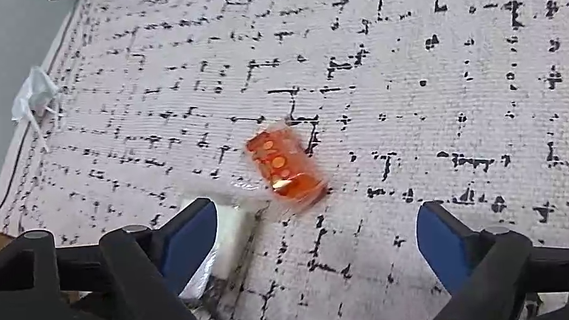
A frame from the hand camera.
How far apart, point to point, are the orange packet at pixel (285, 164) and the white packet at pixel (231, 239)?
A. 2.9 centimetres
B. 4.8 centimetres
B
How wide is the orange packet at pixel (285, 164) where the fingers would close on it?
2.6 centimetres
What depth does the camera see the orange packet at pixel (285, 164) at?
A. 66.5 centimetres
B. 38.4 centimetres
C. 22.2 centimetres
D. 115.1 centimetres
C
